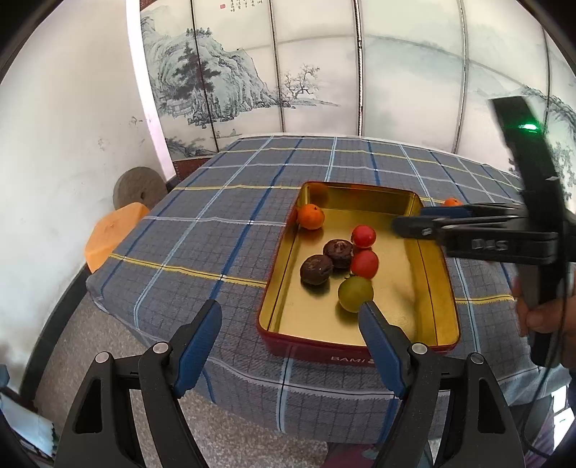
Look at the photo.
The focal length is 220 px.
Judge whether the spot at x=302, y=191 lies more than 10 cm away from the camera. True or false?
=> true
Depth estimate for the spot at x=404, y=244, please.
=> About 27.4 cm.
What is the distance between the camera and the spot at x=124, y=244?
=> It's roughly 32.9 cm from the lens.
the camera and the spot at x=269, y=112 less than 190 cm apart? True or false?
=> true
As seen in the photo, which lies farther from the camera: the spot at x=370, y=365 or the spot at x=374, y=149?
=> That's the spot at x=374, y=149.
